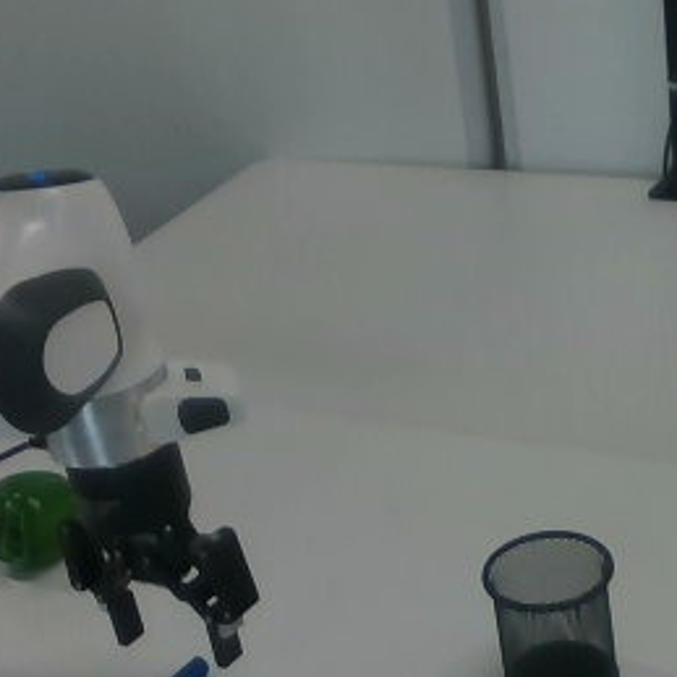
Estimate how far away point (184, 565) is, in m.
1.065
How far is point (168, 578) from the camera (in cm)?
106.3
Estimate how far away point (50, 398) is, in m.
0.902
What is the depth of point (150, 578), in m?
1.084
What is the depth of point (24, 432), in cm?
91.1
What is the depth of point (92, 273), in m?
0.951
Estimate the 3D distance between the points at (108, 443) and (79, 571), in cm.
15.5
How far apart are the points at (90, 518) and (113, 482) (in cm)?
3.8
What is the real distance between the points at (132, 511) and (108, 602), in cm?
12.5
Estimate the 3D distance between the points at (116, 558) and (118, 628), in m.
0.077
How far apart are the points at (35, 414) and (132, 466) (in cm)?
13.3
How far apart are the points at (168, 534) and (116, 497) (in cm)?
4.6
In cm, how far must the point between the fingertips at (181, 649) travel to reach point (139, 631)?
4.4
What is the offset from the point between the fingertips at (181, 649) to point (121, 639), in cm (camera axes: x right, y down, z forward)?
-4.5, -0.6, 1.3
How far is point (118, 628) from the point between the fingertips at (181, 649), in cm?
4.9
